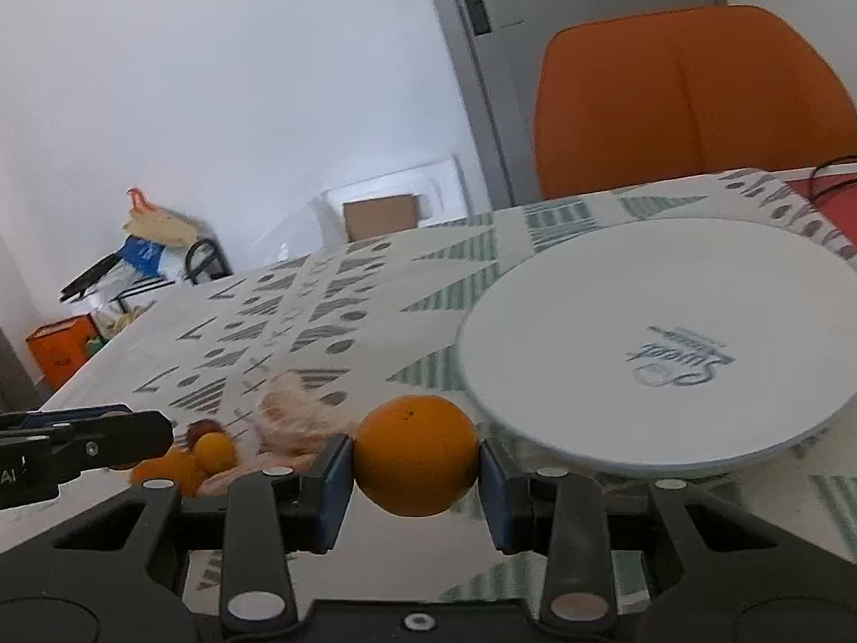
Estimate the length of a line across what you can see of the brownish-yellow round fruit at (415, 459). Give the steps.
True size ≈ 3.0 cm
Edges: (415, 396), (415, 516)
Size in pixels = 516 - 396 = 120 px
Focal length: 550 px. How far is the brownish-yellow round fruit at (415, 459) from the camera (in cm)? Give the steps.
Depth = focal length * true size / size in pixels = 550 * 3.0 / 120 = 13.8 cm
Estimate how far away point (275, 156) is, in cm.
176.1
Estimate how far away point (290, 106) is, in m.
1.672
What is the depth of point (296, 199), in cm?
182.8
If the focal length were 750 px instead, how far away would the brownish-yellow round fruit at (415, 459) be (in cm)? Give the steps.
Depth = focal length * true size / size in pixels = 750 * 3.0 / 120 = 18.8 cm
